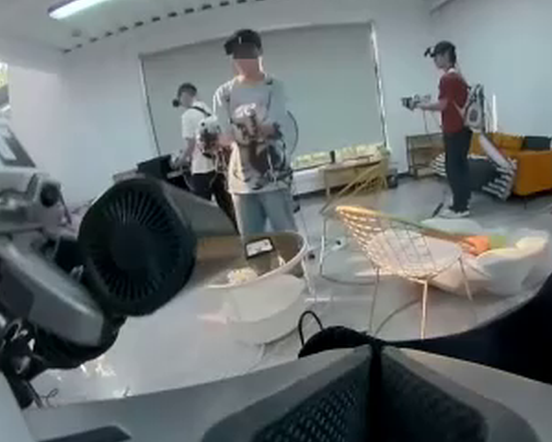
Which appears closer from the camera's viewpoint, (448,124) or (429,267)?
(429,267)

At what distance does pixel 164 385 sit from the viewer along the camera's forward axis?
137.0 cm

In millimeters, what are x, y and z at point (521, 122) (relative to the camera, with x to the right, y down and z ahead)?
(2718, -1186, 2233)

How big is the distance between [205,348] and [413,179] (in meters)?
3.489

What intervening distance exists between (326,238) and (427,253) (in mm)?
1546

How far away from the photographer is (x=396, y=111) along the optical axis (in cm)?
381.9

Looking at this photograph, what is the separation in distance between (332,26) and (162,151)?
3115 millimetres

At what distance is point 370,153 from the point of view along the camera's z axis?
4.106 m

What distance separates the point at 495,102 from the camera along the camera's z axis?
8.418ft

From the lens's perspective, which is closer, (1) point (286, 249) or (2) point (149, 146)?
(1) point (286, 249)

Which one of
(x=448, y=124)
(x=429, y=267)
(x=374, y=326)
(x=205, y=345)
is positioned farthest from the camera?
(x=448, y=124)

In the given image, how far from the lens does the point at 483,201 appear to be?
2311 millimetres

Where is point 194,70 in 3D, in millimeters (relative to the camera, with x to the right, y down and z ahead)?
(-1284, -2110, 3918)

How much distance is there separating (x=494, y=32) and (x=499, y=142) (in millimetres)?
1437

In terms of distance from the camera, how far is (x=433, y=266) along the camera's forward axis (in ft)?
2.876

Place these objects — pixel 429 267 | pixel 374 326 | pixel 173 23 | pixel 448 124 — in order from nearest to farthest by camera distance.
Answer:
pixel 429 267, pixel 374 326, pixel 448 124, pixel 173 23

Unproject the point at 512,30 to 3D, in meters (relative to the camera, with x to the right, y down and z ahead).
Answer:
(2.458, -2.246, 1.969)

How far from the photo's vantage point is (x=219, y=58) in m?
3.838

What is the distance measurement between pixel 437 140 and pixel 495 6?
2142 mm

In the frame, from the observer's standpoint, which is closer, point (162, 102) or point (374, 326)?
point (374, 326)

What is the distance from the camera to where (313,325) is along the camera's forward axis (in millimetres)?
1480

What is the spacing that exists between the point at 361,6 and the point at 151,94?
10.915 ft

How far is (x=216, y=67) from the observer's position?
12.735ft
